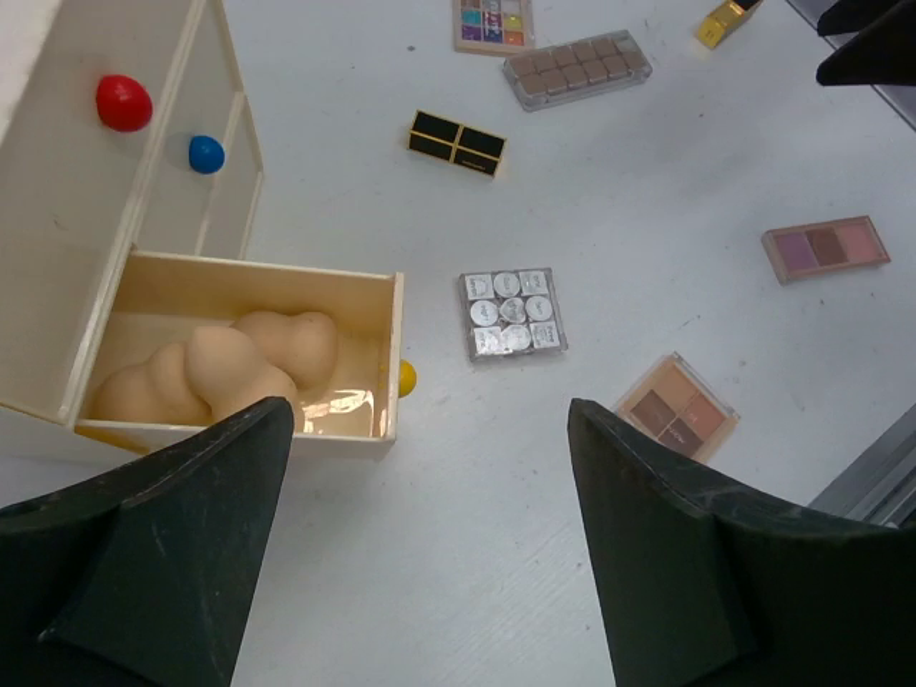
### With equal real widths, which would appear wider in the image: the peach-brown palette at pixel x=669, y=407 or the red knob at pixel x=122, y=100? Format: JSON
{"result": "the red knob"}

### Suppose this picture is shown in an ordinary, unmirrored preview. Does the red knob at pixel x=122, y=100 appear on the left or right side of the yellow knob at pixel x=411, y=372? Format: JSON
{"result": "left"}

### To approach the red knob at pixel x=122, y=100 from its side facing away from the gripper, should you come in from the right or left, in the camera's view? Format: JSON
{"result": "left"}

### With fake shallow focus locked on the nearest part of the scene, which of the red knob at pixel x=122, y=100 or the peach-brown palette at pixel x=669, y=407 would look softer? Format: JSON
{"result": "the peach-brown palette"}

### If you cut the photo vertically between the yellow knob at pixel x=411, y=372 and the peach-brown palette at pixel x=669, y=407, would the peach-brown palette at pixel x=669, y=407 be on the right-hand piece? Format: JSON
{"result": "yes"}

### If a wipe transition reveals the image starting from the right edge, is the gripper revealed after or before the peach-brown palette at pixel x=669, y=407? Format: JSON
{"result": "after"}

